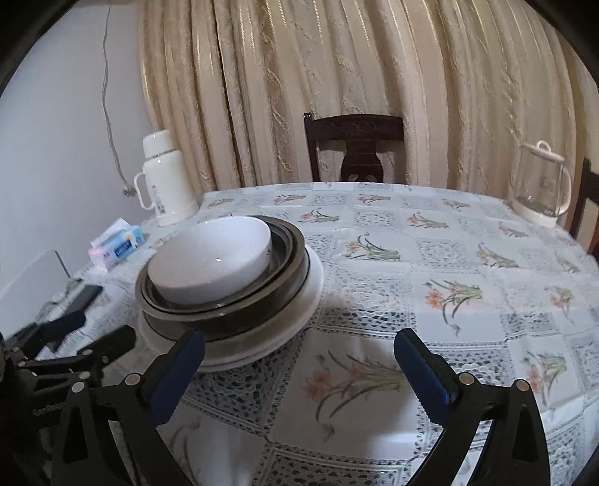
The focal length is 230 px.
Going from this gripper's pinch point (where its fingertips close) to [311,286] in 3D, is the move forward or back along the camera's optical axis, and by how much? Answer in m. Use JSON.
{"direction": "forward", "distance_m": 0.070}

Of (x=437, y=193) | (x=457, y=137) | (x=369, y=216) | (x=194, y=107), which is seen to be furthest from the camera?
(x=194, y=107)

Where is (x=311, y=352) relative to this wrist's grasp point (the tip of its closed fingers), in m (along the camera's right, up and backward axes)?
(0.008, -0.040, -0.059)

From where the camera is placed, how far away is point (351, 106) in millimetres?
672

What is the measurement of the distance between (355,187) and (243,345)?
0.486m

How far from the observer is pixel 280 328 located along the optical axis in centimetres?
16.5

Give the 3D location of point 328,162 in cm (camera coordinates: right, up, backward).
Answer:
(10.4, 39.7, -84.1)

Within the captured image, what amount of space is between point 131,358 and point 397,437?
26.3 cm

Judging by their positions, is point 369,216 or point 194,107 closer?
point 369,216

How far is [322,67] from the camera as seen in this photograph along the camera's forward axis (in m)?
0.612

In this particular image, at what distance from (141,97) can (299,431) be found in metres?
1.427

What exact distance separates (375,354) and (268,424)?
0.103 m

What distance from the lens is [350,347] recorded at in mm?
188

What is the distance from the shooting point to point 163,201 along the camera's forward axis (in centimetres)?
48.7

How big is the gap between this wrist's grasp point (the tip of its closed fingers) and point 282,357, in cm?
7.4

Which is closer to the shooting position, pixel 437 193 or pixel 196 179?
pixel 437 193

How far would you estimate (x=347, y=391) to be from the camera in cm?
15.4

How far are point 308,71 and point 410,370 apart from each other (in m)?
0.934

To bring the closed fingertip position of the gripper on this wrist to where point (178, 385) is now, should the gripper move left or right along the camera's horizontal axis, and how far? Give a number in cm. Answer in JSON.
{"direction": "left", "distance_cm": 4.9}

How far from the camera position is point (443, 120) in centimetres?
50.0

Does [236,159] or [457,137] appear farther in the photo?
[236,159]

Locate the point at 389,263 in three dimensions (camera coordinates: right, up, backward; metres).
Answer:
(0.113, 0.000, -0.280)

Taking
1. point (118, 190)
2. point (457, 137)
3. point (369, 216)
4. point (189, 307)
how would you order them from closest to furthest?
point (189, 307), point (369, 216), point (457, 137), point (118, 190)

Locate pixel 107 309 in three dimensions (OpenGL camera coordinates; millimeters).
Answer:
(-303, -72, -260)

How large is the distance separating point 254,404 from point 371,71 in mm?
931

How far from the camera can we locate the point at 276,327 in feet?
0.539

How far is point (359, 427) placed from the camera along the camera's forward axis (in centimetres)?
12.7
